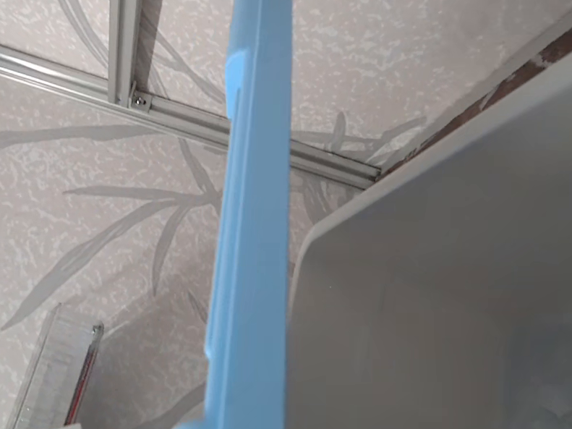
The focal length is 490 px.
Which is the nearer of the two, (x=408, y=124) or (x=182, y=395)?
(x=182, y=395)

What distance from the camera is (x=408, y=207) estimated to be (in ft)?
0.962

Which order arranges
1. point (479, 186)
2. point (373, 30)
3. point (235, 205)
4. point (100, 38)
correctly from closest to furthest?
1. point (235, 205)
2. point (479, 186)
3. point (373, 30)
4. point (100, 38)

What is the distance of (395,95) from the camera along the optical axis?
636mm

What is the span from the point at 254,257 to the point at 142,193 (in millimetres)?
633

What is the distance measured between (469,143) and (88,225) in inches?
21.41

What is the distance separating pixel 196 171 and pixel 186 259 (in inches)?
4.96

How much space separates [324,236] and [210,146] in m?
0.410

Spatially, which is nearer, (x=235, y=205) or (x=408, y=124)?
(x=235, y=205)

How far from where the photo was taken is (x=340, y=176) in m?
0.762

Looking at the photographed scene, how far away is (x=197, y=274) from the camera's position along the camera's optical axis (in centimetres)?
67.4

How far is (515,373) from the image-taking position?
404 millimetres

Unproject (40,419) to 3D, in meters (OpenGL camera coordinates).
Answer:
(-0.267, -0.210, -0.490)

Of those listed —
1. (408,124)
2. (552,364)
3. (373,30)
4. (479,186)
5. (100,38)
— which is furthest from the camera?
(408,124)

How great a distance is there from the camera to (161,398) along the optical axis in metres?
0.612

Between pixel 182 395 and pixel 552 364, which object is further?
pixel 182 395

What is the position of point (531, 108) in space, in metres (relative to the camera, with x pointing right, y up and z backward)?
(0.085, 0.035, -0.196)

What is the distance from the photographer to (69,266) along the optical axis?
0.616 metres

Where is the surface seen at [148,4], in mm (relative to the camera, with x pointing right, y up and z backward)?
(-161, 226, -546)

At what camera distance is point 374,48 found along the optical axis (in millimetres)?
575

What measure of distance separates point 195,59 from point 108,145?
0.179m

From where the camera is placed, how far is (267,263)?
3.18 inches

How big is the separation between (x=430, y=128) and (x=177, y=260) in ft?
1.209
